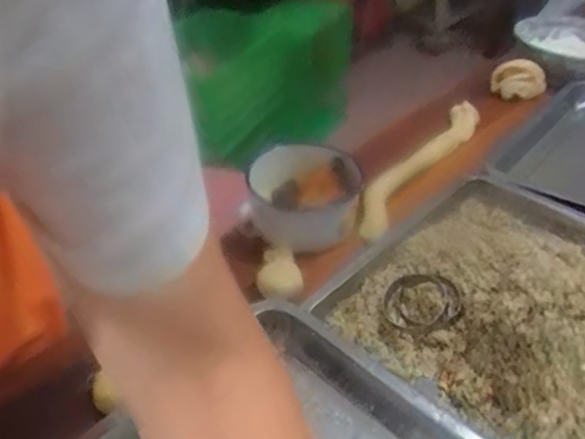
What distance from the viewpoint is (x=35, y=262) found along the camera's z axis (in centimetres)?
55.9

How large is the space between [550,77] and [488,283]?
672 mm

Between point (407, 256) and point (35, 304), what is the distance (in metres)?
0.424

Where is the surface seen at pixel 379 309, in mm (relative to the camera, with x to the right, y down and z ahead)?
(95, 99, 591)

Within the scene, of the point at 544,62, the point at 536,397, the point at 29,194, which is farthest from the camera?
the point at 544,62

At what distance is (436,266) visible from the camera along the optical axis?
64.5cm

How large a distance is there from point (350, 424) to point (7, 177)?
34.3 cm

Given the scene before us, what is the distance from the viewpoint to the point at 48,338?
60.2cm

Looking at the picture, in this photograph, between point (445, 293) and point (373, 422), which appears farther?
point (445, 293)

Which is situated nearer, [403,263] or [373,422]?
[373,422]

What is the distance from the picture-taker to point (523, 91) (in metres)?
1.073

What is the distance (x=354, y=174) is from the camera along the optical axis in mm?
709

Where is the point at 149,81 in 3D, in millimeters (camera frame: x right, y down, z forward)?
(-57, -56, 218)

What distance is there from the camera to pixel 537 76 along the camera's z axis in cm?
105.2

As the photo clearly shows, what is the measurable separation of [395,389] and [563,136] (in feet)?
2.765

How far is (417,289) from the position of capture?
0.621 meters

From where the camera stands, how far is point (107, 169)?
219mm

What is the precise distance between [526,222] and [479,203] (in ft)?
0.222

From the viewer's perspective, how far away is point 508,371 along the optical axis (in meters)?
0.512

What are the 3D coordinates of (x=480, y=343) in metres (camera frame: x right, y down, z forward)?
(0.189, 0.125, 0.544)

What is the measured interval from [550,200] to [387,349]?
1.177 ft

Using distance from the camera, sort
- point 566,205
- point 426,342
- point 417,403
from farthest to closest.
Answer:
point 566,205 > point 426,342 > point 417,403

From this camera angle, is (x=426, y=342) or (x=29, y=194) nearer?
(x=29, y=194)
